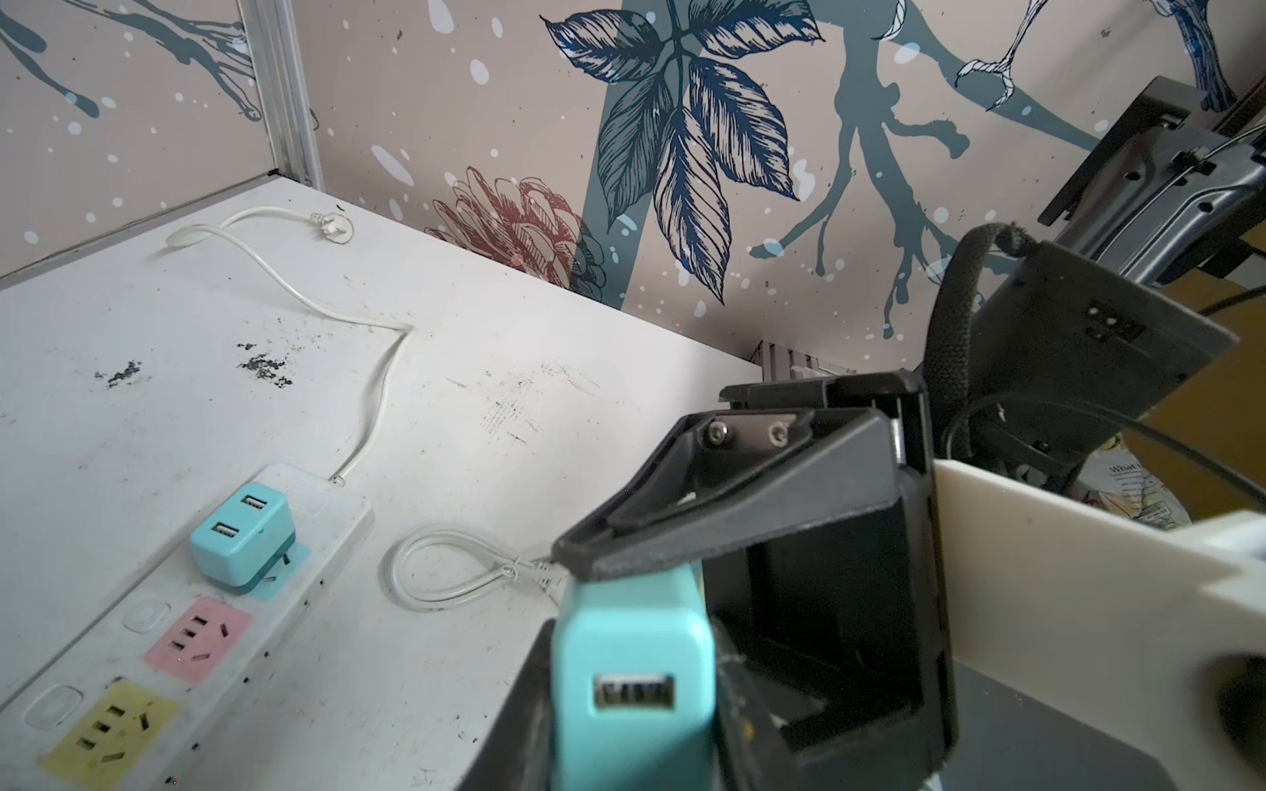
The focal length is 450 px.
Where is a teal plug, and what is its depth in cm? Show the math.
Position in the image: (635, 649)
Opposite edges: (551, 677), (714, 677)
Apparent span = 714 - 551 = 163 px
Actual span ≈ 2.5 cm
Depth = focal length × actual span / apparent span = 450 × 2.5 / 163 = 6.9 cm
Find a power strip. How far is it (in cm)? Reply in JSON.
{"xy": [107, 726], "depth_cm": 21.1}
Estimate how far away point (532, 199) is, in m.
0.61
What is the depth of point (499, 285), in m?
0.58
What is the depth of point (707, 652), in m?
0.07
